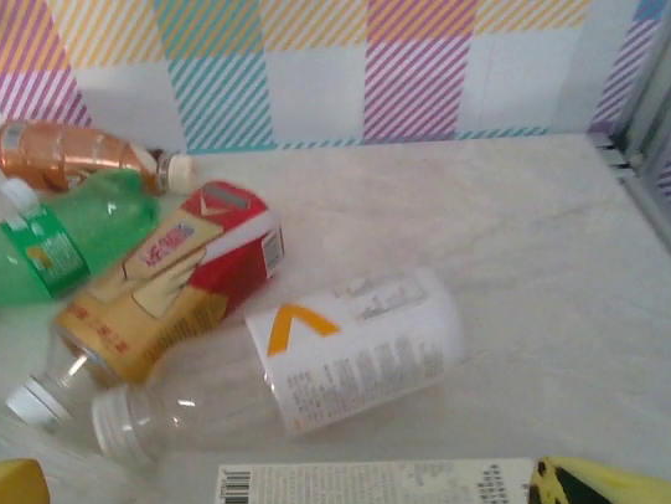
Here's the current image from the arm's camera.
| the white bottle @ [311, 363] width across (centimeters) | 6.2 |
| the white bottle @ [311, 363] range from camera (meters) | 0.227 |
